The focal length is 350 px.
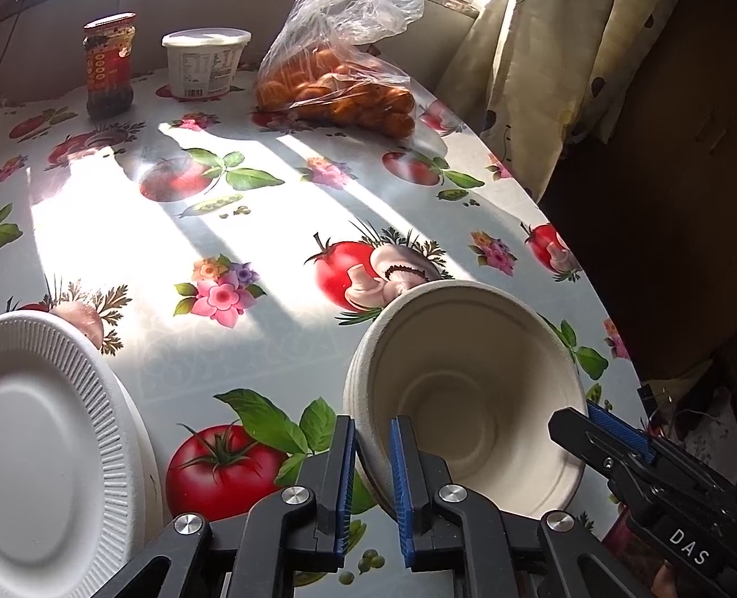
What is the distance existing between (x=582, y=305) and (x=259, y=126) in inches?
15.84

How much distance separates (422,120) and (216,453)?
49.2 cm

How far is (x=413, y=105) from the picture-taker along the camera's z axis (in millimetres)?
398

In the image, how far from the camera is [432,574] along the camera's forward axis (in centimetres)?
14.1

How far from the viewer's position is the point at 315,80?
0.355 m

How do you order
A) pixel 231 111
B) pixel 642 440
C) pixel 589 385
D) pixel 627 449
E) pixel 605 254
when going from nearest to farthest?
pixel 627 449, pixel 642 440, pixel 589 385, pixel 231 111, pixel 605 254

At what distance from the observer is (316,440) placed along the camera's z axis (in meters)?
0.173

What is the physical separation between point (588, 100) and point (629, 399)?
810 millimetres

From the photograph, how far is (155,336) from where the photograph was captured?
0.177 m

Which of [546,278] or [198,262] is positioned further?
[546,278]

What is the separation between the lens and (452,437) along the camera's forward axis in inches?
6.86

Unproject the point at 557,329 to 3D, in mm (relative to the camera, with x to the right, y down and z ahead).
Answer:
(174, 25, 289)

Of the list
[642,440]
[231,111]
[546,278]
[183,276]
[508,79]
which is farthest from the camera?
[508,79]

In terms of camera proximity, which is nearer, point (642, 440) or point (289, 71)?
point (642, 440)

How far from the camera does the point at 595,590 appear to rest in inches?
1.58

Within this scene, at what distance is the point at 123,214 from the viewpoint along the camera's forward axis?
22.2 centimetres

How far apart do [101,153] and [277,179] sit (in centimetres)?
19.9

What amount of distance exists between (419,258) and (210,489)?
0.735ft

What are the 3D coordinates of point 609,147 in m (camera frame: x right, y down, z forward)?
(0.672, -0.450, 0.746)

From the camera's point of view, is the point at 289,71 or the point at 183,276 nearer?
the point at 183,276

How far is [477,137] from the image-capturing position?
0.428 metres

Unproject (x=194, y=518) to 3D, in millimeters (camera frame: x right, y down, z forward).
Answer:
(-40, 49, 61)

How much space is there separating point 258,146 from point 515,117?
437mm
